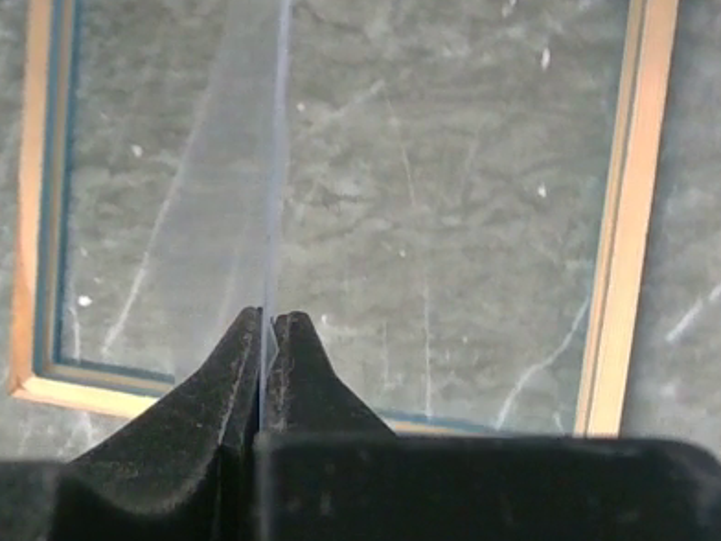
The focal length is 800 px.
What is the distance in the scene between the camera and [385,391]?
0.446m

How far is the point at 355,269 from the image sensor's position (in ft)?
1.439

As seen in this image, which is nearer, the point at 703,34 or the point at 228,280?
the point at 703,34

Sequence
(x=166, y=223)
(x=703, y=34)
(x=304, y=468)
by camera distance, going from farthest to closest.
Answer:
(x=166, y=223)
(x=703, y=34)
(x=304, y=468)

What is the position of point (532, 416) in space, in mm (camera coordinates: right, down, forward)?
(91, 77, 437)

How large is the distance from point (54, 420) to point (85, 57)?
219mm

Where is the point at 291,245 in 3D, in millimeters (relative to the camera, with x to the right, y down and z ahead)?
(-39, -14, 442)

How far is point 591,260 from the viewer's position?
0.421 metres

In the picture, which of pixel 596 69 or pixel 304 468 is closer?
pixel 304 468

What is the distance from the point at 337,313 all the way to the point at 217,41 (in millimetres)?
164

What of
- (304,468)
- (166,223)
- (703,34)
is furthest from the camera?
(166,223)

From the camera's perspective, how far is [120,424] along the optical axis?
0.474 m

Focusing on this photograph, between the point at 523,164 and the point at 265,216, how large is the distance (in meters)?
0.141

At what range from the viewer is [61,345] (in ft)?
1.547

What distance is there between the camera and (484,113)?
0.417 metres

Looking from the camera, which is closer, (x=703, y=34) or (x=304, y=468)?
(x=304, y=468)

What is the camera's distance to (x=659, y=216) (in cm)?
41.3

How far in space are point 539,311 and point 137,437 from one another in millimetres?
363

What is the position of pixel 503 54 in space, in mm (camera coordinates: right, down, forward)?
(73, -112, 412)

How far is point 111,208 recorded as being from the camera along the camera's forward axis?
454mm

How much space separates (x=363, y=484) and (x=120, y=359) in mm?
459

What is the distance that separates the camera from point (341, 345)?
0.446 meters

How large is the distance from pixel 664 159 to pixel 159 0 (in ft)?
0.927
